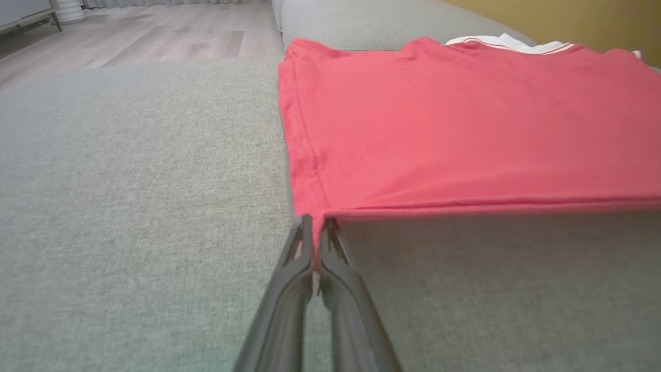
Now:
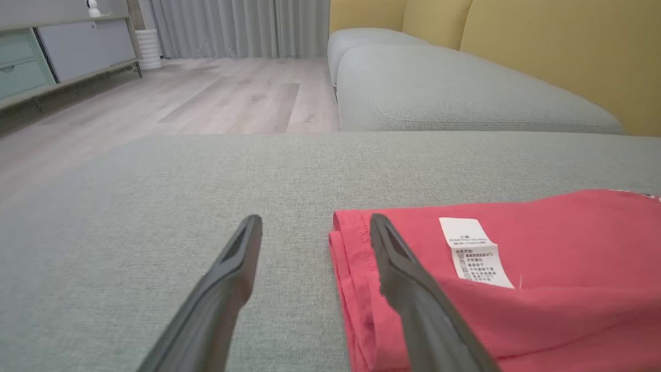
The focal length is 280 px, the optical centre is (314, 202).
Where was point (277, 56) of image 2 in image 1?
[217, 1]
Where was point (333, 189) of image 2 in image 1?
[263, 90]
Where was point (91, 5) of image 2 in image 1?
out of view
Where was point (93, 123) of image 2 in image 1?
[11, 84]
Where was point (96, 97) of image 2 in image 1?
[10, 55]
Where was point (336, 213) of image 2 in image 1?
moved
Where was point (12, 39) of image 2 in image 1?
out of view
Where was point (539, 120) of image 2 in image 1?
hidden
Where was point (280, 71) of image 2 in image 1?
[222, 18]
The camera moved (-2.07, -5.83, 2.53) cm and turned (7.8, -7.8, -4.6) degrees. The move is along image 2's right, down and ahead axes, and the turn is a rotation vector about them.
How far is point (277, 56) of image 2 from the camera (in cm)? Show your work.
Match in image 1: (217, 1)
Lens distortion: small
With the camera's turn undone = (217, 1) rotated by (-7.8, 7.8, 4.6) degrees = (277, 54)
Disparity in y = 54 - 56 = -2 px, too small to triangulate
Estimated depth ≈ 333.8 cm
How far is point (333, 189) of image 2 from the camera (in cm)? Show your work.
Match in image 1: (263, 90)
Lens distortion: small
With the camera's turn undone = (263, 90) rotated by (-7.8, 7.8, 4.6) degrees = (310, 131)
Disparity in y = 131 - 189 = -58 px
Pixels from centre = 131 - 202 = -71 px
Depth = (focal length × move down - pixels from centre × move ahead) / disparity = (280 × (-5.83) - (-71) × 2.53) / (-58) = (-1632.4 - (-179.63)) / (-58) = -1452.77 / (-58) = 25.0 cm
